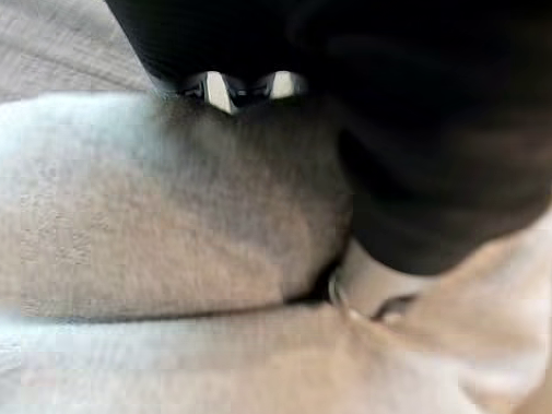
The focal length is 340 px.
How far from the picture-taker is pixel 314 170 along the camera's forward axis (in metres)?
0.091

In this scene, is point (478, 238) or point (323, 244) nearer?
point (478, 238)

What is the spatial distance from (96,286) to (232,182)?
1.56 inches

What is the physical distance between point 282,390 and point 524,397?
0.082 m

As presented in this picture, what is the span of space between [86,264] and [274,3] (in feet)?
0.221

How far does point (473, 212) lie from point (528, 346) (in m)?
0.069

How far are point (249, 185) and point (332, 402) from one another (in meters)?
0.064

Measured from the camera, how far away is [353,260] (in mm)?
92

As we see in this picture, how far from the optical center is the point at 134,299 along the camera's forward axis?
0.085 metres

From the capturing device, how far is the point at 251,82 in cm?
9.6

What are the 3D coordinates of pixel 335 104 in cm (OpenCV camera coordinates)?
(1.2, -2.0, 6.7)

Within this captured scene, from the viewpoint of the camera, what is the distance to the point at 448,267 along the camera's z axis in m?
0.083

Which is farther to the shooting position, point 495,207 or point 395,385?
point 395,385

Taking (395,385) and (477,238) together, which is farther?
(395,385)

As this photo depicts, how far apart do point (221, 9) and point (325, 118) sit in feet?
0.113

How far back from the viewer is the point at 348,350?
0.326ft

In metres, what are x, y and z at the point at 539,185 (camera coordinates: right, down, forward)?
(0.047, -0.004, 0.058)

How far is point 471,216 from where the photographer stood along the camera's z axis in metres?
0.066

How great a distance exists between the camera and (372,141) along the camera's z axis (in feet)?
0.211

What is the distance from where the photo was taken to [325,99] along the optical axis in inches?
3.67

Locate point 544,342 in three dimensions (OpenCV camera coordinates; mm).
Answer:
(86, 43, 100)
